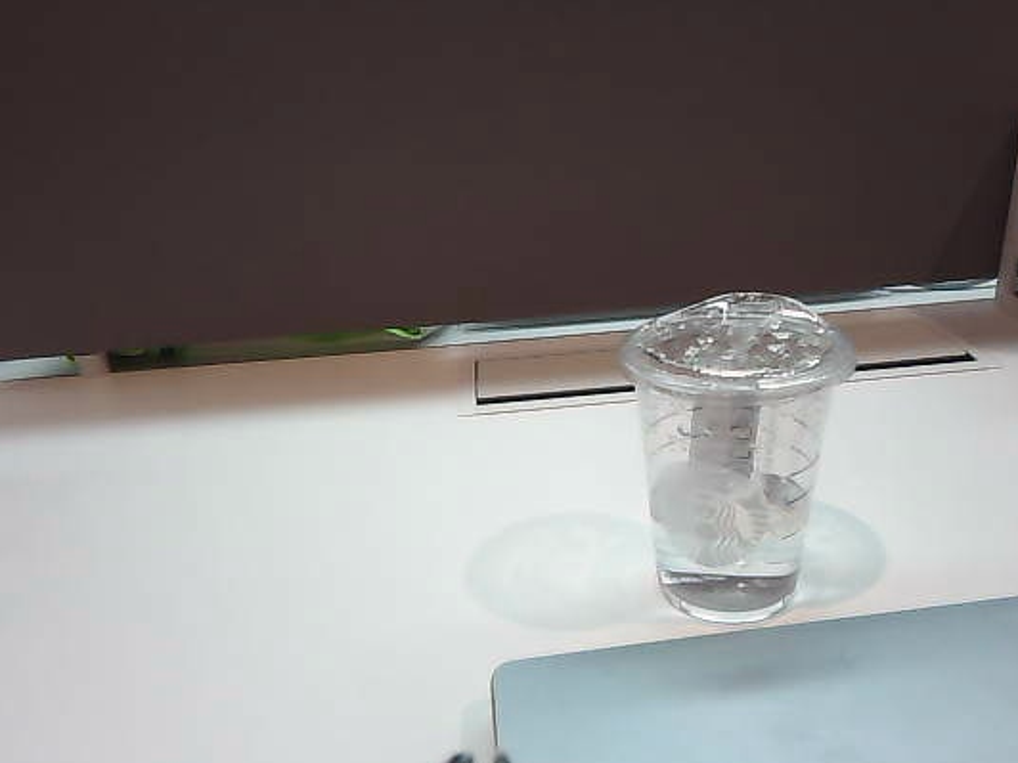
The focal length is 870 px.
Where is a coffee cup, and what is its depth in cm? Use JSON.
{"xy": [735, 459], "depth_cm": 34.1}
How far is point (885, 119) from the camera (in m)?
0.682
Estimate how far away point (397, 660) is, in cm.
37.4
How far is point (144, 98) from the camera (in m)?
0.622
